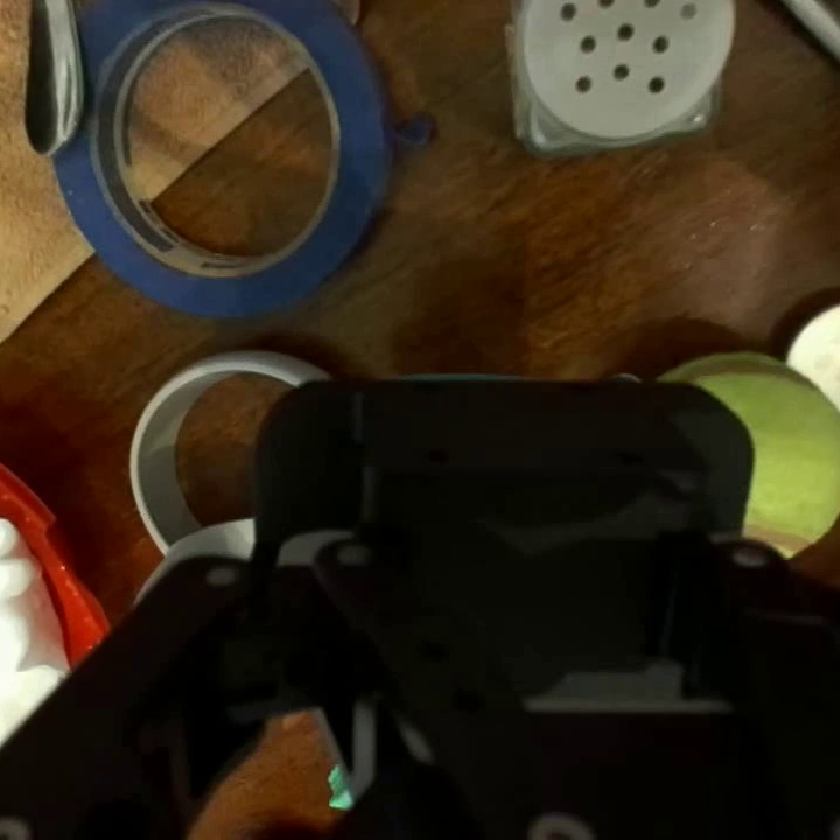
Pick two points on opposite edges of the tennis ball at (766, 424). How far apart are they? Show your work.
Real span: about 5.5 cm
Edges: (729, 354), (825, 533)
Span in the image = sqrt((825 - 729)^2 + (533 - 354)^2) = 203 px
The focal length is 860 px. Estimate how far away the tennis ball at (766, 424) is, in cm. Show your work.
Distance = focal length * real span / span in the image = 860 * 5.5 / 203 = 23.3 cm
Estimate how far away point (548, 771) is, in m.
0.07
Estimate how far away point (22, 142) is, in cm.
29.7
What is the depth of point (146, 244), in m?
0.28
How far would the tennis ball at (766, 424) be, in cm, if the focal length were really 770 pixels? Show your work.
Distance = focal length * real span / span in the image = 770 * 5.5 / 203 = 20.9 cm
